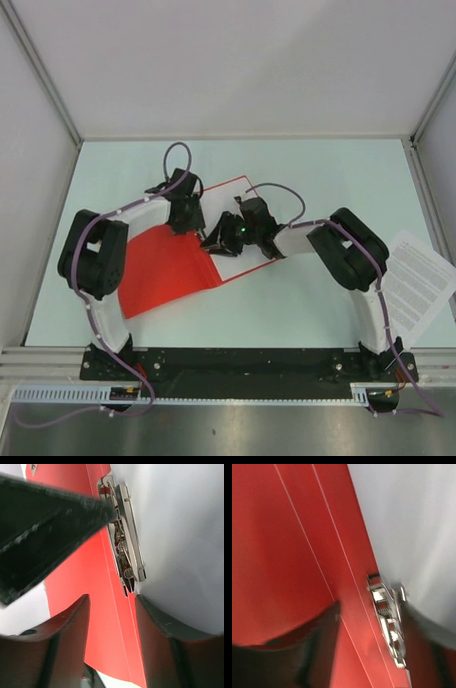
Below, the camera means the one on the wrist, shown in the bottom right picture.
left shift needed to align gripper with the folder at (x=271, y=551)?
Yes.

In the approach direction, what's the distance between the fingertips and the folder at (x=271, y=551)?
13 millimeters.

